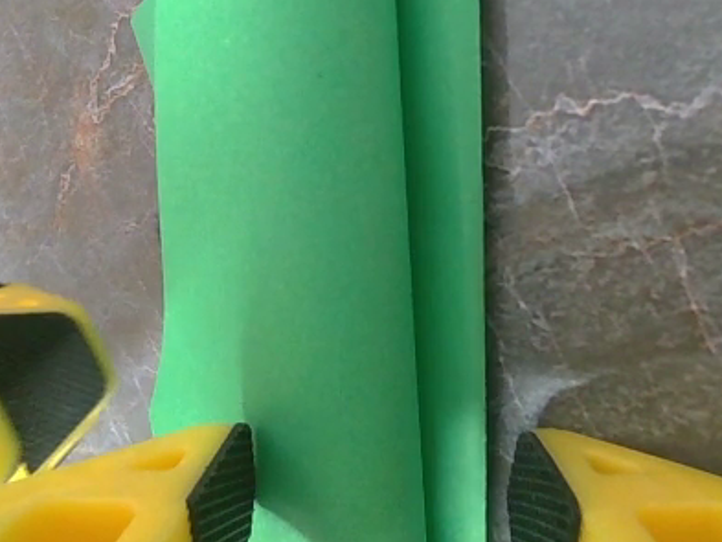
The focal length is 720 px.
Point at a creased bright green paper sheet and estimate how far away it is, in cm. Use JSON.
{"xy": [315, 76], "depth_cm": 7.6}
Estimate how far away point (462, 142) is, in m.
0.08
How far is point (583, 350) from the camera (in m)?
0.08
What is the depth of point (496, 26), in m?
0.08
